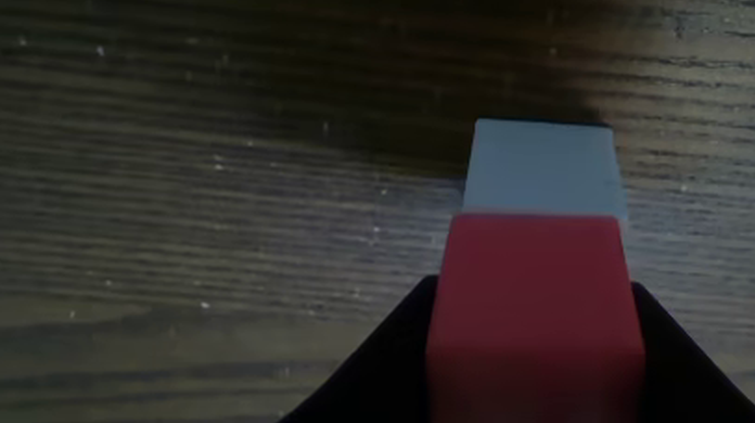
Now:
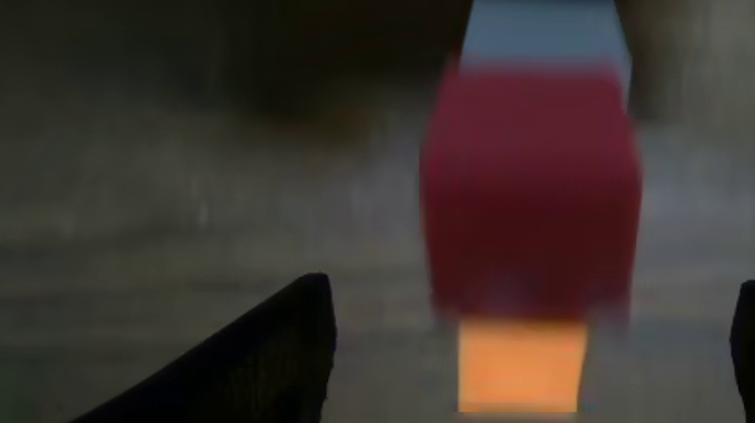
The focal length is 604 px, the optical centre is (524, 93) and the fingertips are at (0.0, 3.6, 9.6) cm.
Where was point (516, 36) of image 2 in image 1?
[518, 174]
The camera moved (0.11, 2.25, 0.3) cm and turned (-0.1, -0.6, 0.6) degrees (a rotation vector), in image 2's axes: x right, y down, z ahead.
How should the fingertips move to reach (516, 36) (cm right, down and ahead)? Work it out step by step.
Match in image 1: (518, 174)
Lens distortion: small
Without the rotation = (518, 174) rotated by (0.1, 0.6, -0.6) degrees = (525, 173)
Shift in y = 173 - 36 = 137 px
Pixels from centre = 173 - 93 = 80 px
Depth = (focal length × move down - pixels from centre × move ahead) / shift = (604 × 2.25 - 80 × 0.3) / 137 = (1359 - 24) / 137 = 1335 / 137 = 9.7 cm
Right of the camera = (x - centre x) × depth / focal length = (516 - 524) × 9.7 / 604 = -0.1 cm
Down from the camera = (y - centre y) × depth / focal length = (36 - 93) × 9.7 / 604 = -0.9 cm
Offset = (right, down, depth) - fingertips = (-0.1, -0.9, 9.7) - (0.0, 3.6, 9.6) = (-0.1, -4.5, 0.1) cm
Would closing now pinch that exact spot? no
